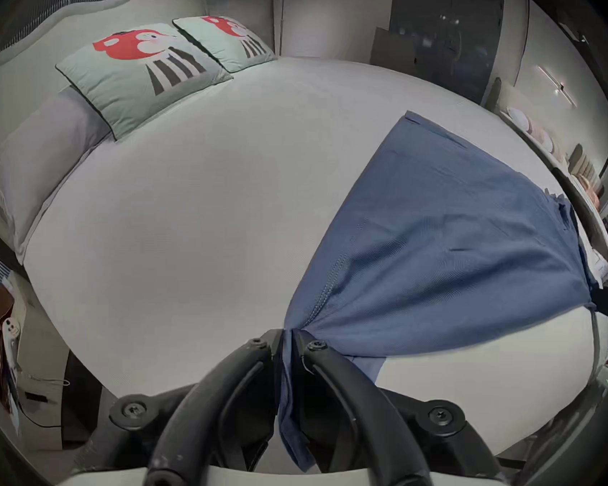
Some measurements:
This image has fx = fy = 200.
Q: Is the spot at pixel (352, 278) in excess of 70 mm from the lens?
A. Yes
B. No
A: A.
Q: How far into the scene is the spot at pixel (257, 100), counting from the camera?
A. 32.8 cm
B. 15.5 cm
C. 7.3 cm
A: A.
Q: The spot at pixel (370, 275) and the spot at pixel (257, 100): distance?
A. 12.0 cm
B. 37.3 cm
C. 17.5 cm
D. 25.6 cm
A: B.
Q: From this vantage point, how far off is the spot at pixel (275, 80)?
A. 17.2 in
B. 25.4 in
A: A.
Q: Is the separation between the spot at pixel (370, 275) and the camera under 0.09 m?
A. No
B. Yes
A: A.
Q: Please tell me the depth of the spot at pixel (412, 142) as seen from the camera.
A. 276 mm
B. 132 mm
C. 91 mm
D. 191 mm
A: A.
